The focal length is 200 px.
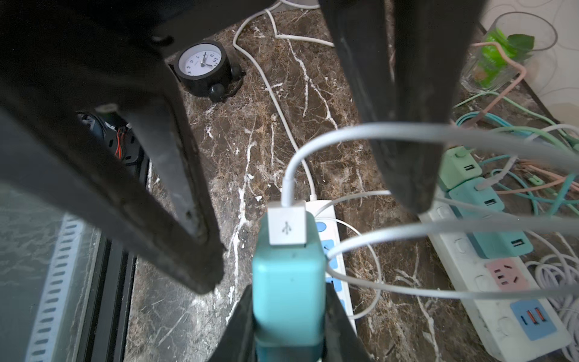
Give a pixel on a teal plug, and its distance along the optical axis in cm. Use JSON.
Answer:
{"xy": [489, 201], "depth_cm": 23.1}

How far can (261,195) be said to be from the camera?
1.070 ft

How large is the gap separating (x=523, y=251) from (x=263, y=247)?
0.29m

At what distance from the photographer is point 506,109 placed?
361 millimetres

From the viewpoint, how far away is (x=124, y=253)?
0.31m

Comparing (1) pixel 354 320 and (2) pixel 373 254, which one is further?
(2) pixel 373 254

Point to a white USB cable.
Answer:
(287, 228)

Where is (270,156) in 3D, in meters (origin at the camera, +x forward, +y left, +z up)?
(0.351, 0.030, 0.038)

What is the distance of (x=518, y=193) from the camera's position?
11.99 inches

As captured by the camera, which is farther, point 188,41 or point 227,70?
point 227,70

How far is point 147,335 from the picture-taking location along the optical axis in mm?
266

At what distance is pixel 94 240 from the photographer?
1.027ft

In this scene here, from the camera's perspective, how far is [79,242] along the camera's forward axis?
0.31m

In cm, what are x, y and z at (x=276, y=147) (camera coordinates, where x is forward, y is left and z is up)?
(35.7, 2.2, 5.2)

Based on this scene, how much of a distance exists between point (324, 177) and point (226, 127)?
0.20 metres

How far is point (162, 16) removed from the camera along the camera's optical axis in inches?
2.39

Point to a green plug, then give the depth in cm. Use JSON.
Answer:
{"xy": [459, 168], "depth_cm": 24.7}

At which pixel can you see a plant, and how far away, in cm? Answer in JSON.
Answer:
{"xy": [491, 68], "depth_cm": 33.4}

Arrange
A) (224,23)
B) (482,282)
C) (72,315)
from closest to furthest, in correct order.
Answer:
(224,23) < (482,282) < (72,315)

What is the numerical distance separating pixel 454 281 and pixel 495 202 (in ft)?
0.34

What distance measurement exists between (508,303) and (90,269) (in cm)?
54.8
